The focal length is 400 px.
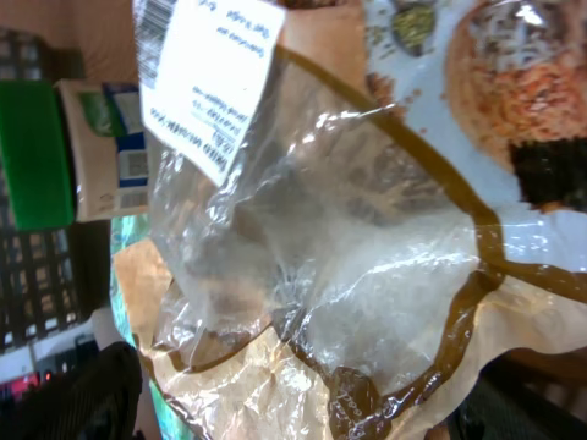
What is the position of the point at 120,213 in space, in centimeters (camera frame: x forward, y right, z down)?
(18.8, -8.2, -0.3)

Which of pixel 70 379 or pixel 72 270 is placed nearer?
pixel 70 379

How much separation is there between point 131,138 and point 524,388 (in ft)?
0.549

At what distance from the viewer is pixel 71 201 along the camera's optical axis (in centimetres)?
17.1

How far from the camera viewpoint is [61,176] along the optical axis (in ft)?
0.531

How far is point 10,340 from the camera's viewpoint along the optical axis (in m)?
0.432

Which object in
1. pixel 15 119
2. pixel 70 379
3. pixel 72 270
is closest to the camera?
pixel 70 379

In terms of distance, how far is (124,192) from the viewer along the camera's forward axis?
0.586ft

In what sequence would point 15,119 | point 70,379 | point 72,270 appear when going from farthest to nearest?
point 72,270
point 15,119
point 70,379

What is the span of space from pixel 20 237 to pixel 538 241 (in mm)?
488

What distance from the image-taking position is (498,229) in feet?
0.264

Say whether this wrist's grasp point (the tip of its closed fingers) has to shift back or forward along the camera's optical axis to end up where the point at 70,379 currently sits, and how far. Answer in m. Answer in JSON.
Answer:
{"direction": "back", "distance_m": 0.023}

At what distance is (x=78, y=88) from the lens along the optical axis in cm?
17.5

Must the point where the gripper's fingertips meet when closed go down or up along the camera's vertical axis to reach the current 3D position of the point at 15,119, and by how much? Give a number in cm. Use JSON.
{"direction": "up", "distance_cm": 7.4}

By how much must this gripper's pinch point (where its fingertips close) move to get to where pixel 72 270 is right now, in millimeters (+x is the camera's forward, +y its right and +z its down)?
(369, -260, 25)

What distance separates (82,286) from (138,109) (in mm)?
369

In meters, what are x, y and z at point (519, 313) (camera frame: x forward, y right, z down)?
(0.078, 0.045, 0.019)

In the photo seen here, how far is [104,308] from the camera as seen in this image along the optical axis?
516mm

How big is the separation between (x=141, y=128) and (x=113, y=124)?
1.2 cm

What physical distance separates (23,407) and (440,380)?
0.255 ft

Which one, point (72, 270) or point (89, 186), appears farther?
point (72, 270)

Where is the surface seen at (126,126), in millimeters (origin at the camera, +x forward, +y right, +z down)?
(174, -74, -41)

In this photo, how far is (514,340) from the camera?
0.078 meters

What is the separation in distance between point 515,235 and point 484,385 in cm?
3.0

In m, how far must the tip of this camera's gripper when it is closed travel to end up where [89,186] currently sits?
0.123

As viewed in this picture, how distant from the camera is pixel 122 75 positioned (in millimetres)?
301

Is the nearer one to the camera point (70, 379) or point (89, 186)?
point (70, 379)
